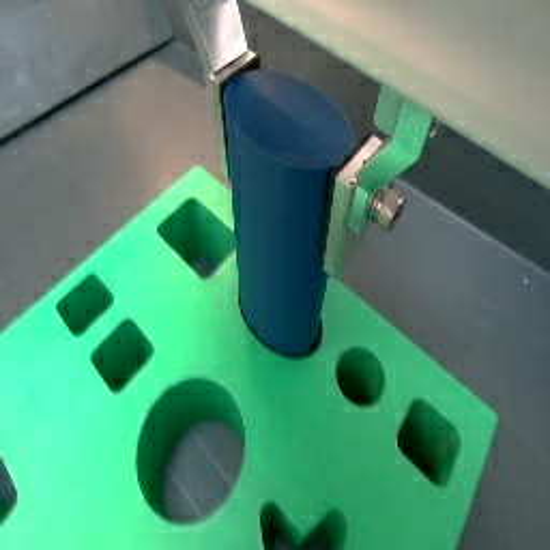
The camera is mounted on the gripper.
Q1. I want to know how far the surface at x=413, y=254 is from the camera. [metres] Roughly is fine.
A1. 0.29 metres.

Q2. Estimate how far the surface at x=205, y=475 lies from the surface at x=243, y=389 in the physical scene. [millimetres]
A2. 57 millimetres.

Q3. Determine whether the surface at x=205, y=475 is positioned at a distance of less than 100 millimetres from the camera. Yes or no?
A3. No.

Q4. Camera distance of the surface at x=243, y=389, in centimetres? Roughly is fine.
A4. 18 centimetres.

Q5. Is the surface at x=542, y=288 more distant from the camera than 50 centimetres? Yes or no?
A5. No.

